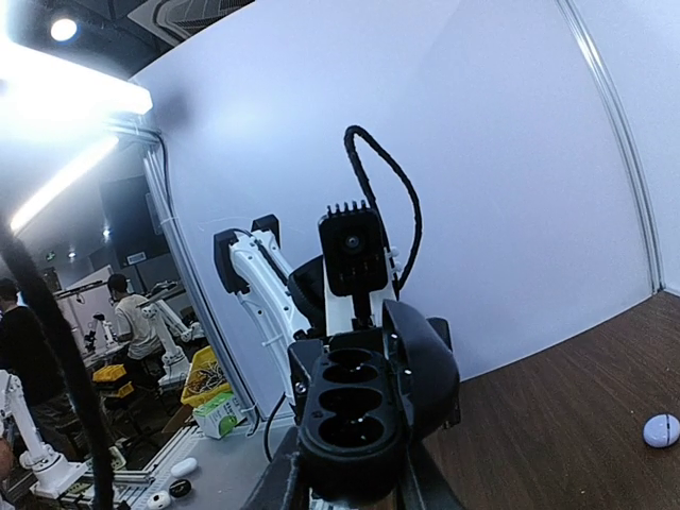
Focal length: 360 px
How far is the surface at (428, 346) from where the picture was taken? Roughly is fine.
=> About 101 millimeters
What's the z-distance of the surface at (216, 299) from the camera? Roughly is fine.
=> About 768 millimeters
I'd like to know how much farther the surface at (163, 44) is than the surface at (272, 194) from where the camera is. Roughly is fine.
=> About 1624 millimeters
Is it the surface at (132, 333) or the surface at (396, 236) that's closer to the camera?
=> The surface at (396, 236)
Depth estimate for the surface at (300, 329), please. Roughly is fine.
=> About 378 millimeters
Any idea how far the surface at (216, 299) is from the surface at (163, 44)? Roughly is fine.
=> About 2677 millimeters
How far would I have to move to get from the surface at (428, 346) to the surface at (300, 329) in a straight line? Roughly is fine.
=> About 291 millimeters
